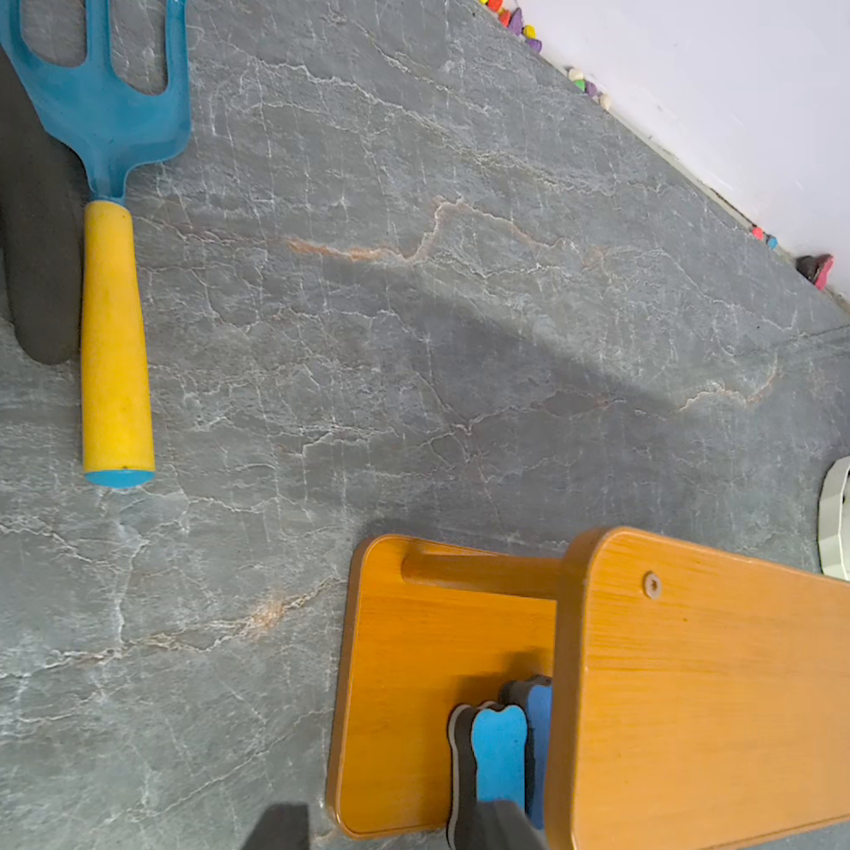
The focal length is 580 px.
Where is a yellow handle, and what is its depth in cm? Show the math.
Pixel: (121, 464)
Opposite edges: (106, 201), (120, 486)
Size in pixels = sqrt((120 - 106)^2 + (486 - 201)^2) = 285 px
Actual size ≈ 10.3 cm
Distance = focal length * actual size / size in pixels = 580 * 10.3 / 285 = 21.0 cm
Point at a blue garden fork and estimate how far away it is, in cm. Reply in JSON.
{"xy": [126, 130], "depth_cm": 23.4}
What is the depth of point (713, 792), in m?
0.191
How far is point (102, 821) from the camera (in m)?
0.223
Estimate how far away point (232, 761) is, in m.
0.251
